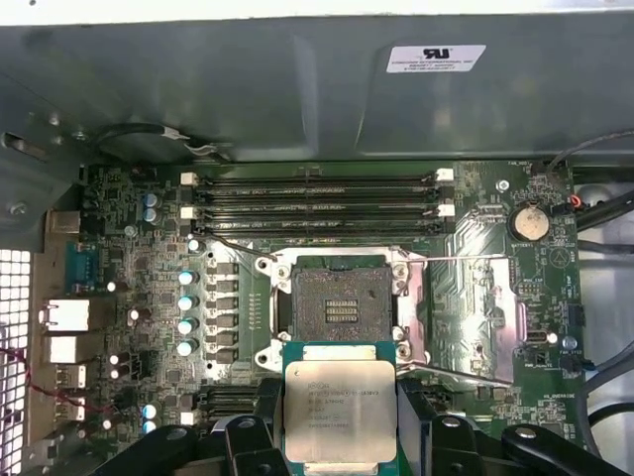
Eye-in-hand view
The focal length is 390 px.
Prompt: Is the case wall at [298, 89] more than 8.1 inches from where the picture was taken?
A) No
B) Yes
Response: A

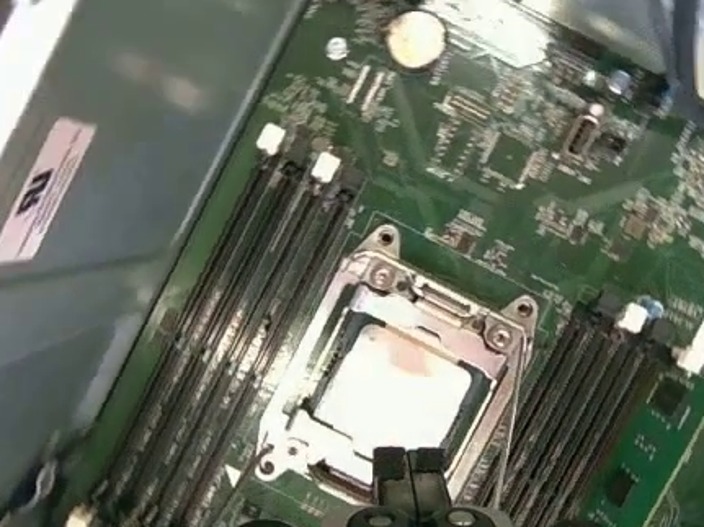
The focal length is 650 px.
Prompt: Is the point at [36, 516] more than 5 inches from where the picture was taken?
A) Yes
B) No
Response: A

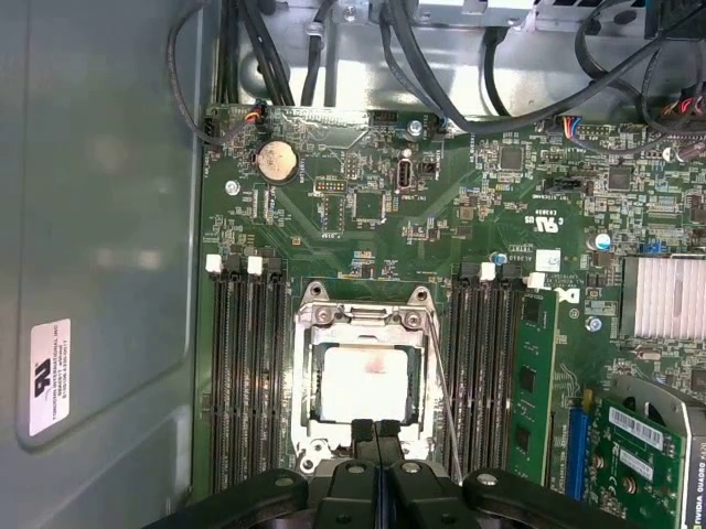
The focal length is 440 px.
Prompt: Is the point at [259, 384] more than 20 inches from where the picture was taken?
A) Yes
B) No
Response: B

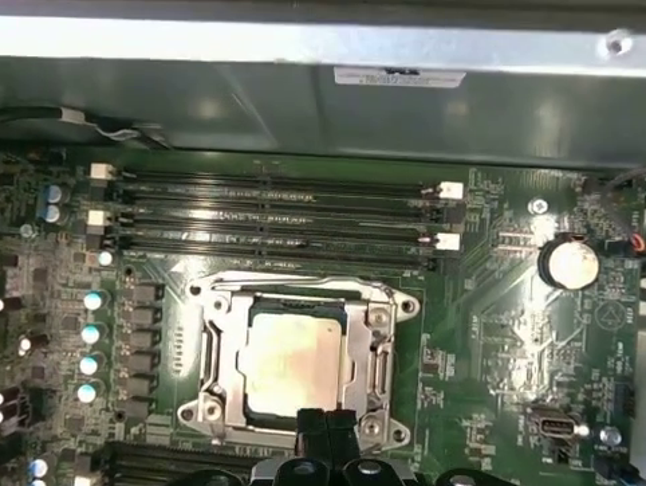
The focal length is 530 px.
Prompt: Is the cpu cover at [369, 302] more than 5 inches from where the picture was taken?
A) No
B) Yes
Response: B

